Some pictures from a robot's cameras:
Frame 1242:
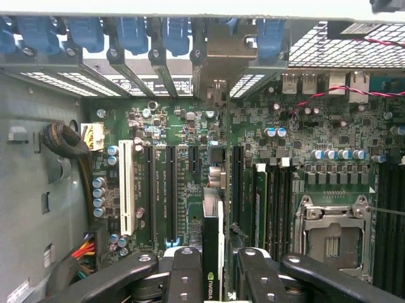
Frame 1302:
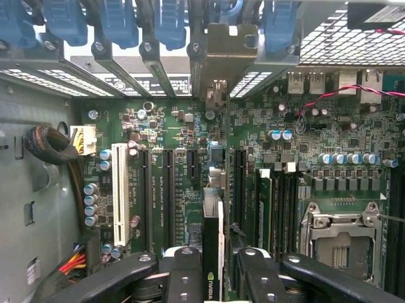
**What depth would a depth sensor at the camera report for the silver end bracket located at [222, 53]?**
Approximately 0.098 m

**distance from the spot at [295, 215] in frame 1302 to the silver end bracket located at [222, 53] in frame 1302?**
Approximately 0.172 m

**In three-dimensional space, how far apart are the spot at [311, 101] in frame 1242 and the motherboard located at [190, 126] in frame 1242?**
Approximately 0.115 m

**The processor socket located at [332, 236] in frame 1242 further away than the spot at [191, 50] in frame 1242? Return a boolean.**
True

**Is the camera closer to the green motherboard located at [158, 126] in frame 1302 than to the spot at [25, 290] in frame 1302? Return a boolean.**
False

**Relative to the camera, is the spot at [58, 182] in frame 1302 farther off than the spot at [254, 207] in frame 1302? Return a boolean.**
False

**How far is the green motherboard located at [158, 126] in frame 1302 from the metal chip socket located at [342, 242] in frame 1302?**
Approximately 0.196 m

